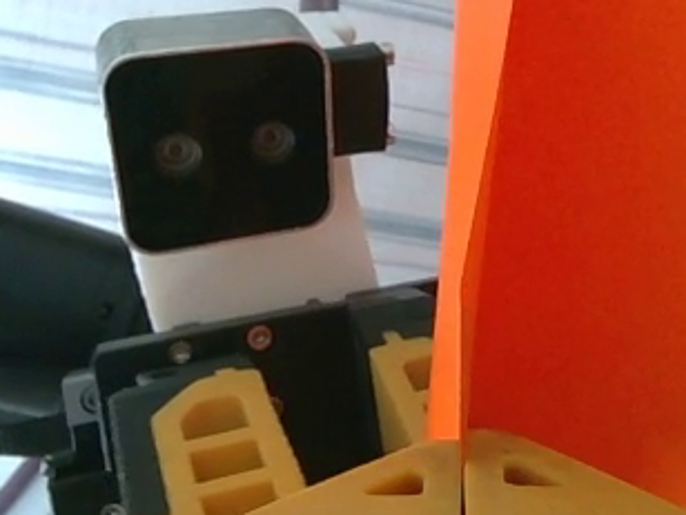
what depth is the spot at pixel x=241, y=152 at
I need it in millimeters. 178 millimeters
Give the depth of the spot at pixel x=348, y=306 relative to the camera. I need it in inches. 7.3 inches
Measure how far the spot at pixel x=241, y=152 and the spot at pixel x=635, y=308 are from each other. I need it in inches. 3.8 inches
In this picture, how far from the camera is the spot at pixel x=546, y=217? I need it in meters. 0.103 meters
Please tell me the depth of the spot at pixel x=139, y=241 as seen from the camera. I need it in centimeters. 18.2 centimeters
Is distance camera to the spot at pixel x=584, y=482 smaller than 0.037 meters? no
